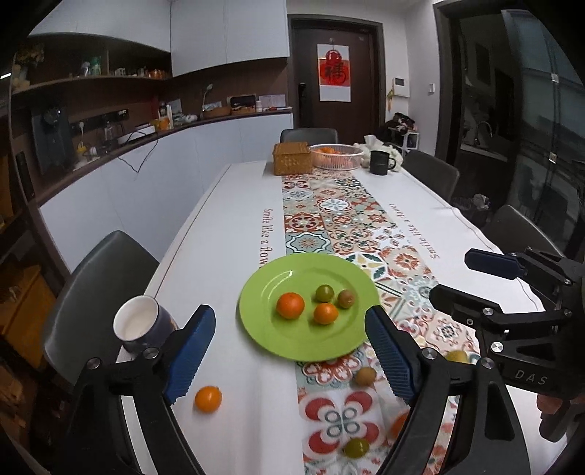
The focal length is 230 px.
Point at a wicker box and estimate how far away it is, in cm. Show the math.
Location: (293, 159)
Endpoints: (273, 159), (312, 157)
Apparent span = sqrt((312 - 273)**2 + (159 - 157)**2) = 39 px
Actual span ~ 15.5 cm
Distance = focal length * actual span / apparent span = 230 * 15.5 / 39 = 91.4 cm
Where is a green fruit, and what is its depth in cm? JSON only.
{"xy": [324, 294], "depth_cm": 33.9}
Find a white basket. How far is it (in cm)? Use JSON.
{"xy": [348, 159], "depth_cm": 87.4}
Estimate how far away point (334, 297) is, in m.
0.36
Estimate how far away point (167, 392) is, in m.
0.06
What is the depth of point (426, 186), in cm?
77.2
